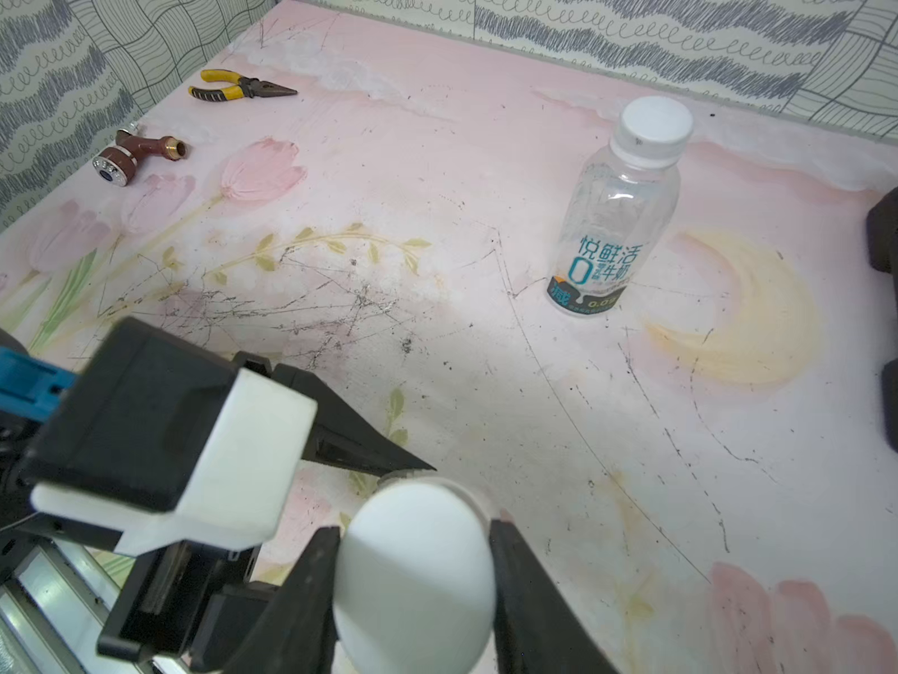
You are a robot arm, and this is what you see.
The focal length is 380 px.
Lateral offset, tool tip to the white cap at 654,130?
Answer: Roughly 13.6 cm right.
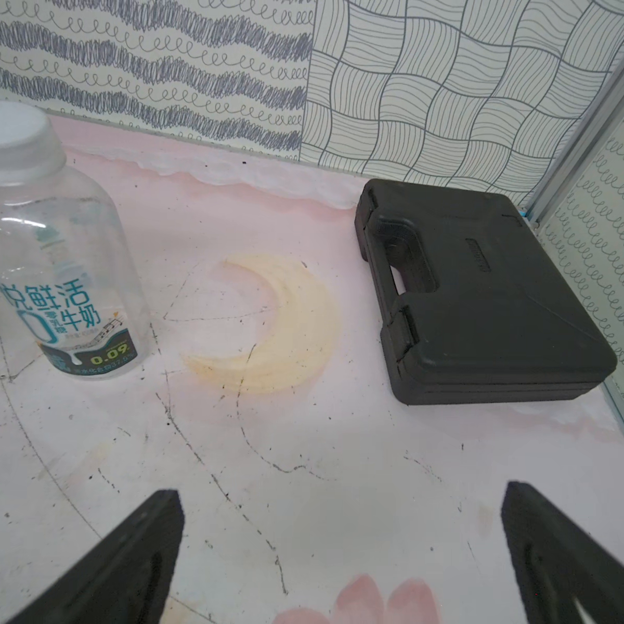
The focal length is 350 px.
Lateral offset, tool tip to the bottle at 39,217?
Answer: Roughly 14.9 cm left.
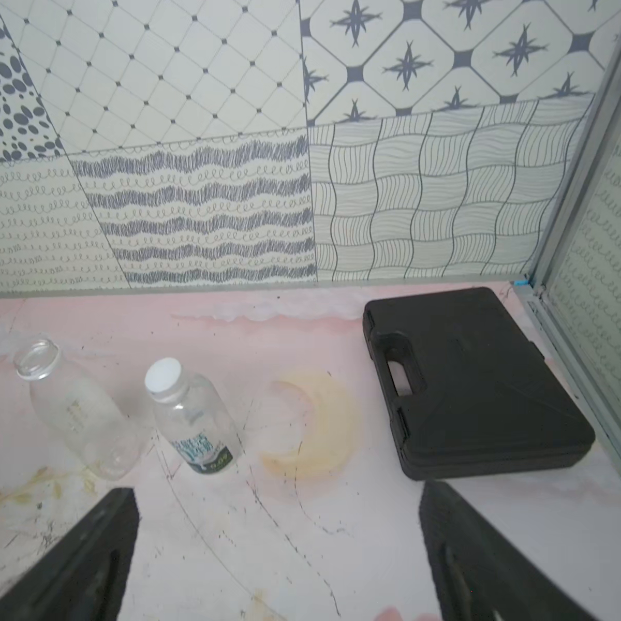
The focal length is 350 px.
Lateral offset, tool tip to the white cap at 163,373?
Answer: Roughly 11.3 cm left.
